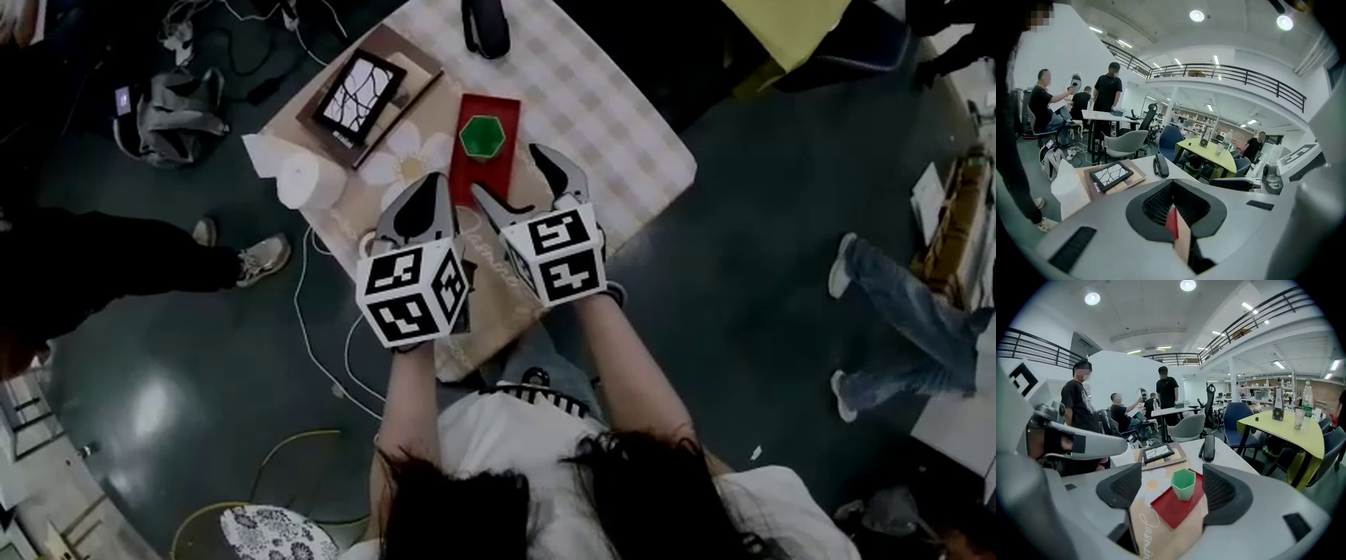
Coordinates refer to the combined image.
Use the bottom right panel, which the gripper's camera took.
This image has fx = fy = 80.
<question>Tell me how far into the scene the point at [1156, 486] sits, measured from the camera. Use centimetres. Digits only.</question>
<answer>26.6</answer>
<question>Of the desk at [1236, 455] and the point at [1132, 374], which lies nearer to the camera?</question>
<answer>desk at [1236, 455]</answer>
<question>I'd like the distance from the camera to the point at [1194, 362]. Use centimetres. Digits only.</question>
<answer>421.0</answer>
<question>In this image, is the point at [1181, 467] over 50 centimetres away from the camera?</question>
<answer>No.</answer>
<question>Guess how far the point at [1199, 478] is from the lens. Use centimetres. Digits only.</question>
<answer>26.6</answer>
